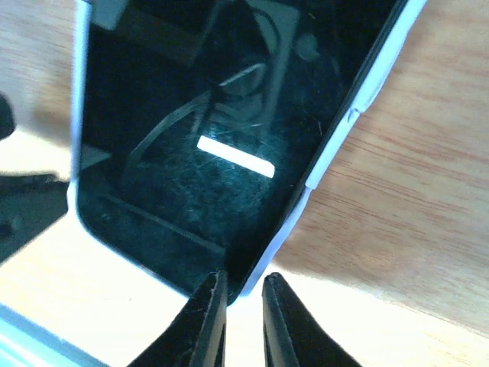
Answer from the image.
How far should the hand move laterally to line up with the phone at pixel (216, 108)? The TCP must translate sideways to align with the phone at pixel (216, 108), by 0.8 cm to the left.
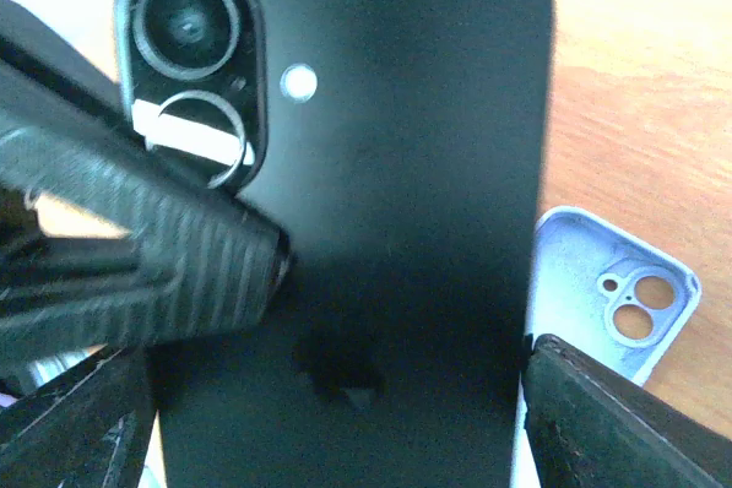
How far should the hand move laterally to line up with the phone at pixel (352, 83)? The TCP must translate sideways to align with the phone at pixel (352, 83), by 0.2 cm to the right.
